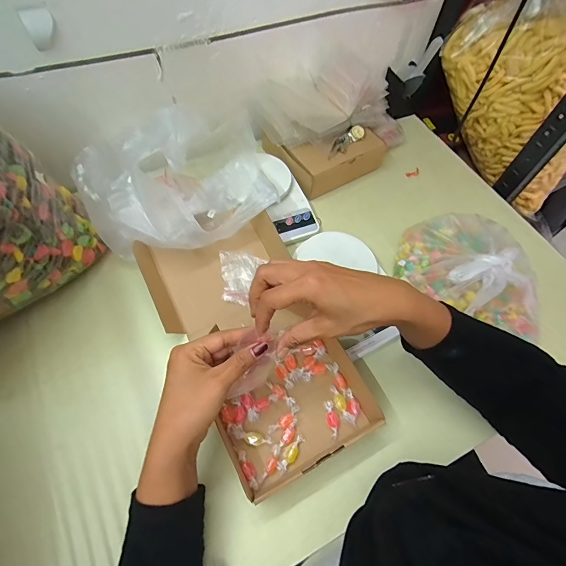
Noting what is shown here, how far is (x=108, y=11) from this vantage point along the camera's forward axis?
40.6cm

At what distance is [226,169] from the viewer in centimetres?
53.2

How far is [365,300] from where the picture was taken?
0.292 meters

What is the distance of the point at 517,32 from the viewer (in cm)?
52.5

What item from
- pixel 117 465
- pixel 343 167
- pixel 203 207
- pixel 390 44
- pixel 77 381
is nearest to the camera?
pixel 117 465

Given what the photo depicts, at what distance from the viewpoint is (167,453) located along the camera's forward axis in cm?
28.7

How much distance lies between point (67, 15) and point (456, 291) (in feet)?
1.916

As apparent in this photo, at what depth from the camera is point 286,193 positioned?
541 mm

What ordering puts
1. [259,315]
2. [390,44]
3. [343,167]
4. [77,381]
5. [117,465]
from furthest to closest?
[390,44], [343,167], [77,381], [117,465], [259,315]

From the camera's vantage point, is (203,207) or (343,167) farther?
(343,167)

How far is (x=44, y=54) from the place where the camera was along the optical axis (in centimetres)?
40.7

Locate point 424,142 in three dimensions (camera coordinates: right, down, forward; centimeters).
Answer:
(27.0, -26.8, 64.5)

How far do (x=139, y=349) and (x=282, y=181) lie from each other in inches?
13.08

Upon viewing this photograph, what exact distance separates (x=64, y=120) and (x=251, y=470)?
525 mm

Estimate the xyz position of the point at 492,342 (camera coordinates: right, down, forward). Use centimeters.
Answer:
(21.4, 6.1, 34.5)

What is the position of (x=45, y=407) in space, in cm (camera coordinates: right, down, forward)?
(-28.3, 14.9, 40.2)

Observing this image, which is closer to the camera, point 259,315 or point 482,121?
point 259,315

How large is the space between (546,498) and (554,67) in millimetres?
598

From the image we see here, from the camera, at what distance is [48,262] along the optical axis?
403mm

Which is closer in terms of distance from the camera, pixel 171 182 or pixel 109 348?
pixel 109 348

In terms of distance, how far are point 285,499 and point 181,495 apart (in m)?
0.125

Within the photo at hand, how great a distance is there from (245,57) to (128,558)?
0.634m

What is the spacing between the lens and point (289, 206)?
1.775ft
